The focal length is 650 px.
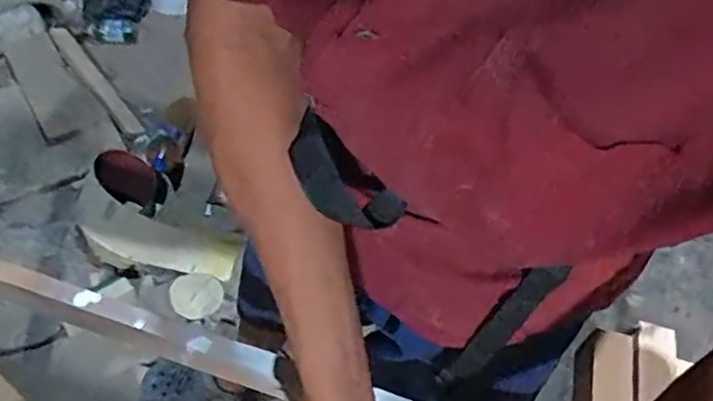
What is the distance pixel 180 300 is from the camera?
1488 millimetres

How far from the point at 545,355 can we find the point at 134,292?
106.1 centimetres

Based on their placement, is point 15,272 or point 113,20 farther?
point 113,20

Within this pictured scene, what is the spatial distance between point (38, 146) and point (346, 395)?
155.0 cm

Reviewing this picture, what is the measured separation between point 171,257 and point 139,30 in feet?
2.742

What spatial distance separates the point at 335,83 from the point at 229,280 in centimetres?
124.5

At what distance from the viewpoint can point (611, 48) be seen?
9.03 inches

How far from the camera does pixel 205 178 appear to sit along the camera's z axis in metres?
1.664

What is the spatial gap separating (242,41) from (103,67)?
5.553ft

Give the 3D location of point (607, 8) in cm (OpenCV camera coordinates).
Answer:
(8.6, -6.6, 22.4)

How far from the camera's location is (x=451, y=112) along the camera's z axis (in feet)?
0.998

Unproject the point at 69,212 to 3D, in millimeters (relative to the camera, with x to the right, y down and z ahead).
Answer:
(-711, 29, 1613)

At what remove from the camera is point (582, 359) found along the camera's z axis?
2.136ft

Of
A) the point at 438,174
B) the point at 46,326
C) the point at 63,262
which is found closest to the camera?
the point at 438,174

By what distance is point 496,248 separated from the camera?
0.379 metres

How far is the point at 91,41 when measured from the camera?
6.349 ft

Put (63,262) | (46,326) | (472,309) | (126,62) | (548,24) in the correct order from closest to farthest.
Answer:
(548,24) → (472,309) → (46,326) → (63,262) → (126,62)

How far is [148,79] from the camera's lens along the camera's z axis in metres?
1.942

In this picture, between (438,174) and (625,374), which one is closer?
(438,174)

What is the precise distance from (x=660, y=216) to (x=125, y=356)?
1356mm

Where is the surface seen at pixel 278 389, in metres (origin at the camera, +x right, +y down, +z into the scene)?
(-0.078, 0.189, 0.655)

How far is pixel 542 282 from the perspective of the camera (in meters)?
0.479

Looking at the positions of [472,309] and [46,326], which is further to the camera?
[46,326]
